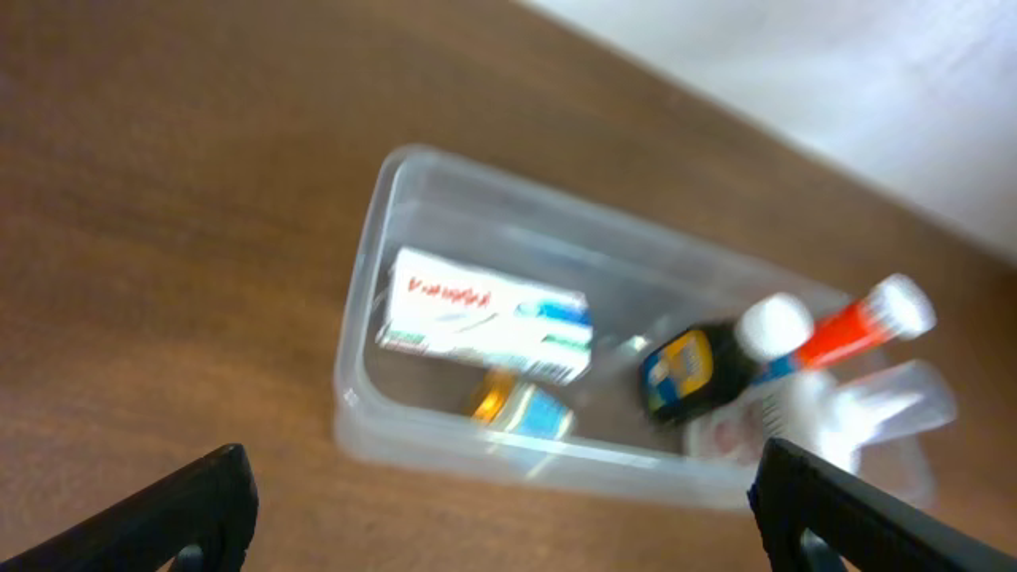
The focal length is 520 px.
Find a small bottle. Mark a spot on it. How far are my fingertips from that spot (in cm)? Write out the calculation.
Where the fingertips would meet: at (506, 469), depth ~ 9.5 cm
Small bottle: at (704, 366), depth ~ 30.4 cm
Ahead = object depth - fingertip depth = 30.4 - 9.5 = 20.9 cm
Right of the fingertips ~ 11.5 cm
Down from the fingertips ~ 1.3 cm
Distance = sqrt(ahead**2 + right**2 + down**2) = sqrt(20.9**2 + 11.5**2 + 1.3**2) = 23.9 cm
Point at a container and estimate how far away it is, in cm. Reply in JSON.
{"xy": [661, 283], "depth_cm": 32.7}
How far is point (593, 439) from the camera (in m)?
0.321
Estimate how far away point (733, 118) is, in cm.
63.4
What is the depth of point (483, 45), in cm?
48.3
